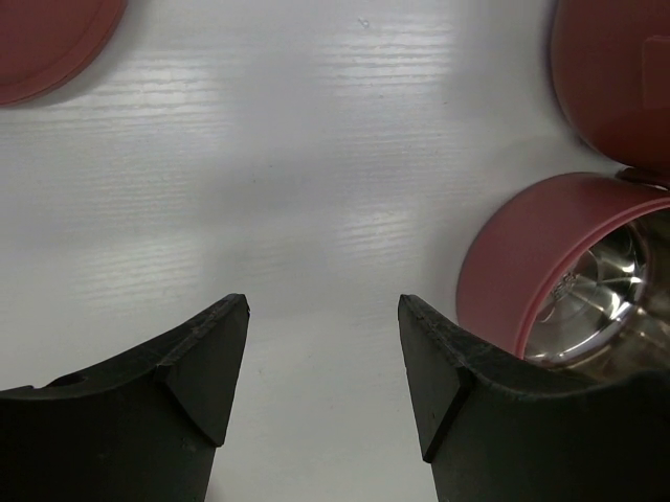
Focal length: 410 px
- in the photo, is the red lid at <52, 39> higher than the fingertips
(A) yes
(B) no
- (A)
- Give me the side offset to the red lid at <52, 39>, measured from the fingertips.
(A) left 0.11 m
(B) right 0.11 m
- (A)
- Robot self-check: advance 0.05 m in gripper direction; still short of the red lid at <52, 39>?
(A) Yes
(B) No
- (A)
